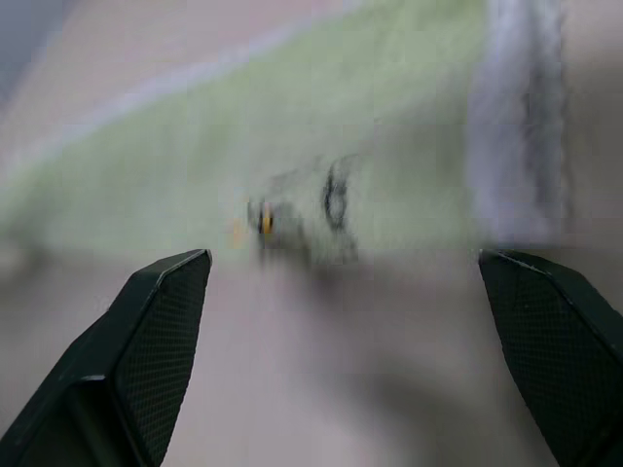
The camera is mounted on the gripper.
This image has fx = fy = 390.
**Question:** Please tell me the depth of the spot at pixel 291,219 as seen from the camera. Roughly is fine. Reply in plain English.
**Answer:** 5 inches.

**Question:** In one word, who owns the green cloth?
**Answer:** Unknown

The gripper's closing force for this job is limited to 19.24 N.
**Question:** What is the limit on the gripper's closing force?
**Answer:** 19.24 N

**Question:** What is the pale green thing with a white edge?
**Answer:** A cloth, likely a towel

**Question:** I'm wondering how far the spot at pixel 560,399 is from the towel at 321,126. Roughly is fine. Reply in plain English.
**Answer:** Looks like 4 inches.

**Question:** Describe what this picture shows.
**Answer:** A blurry close view of a pale green cloth with a white edge and a small dark and orange design, lying on a pale surface between two black gripper fingers.

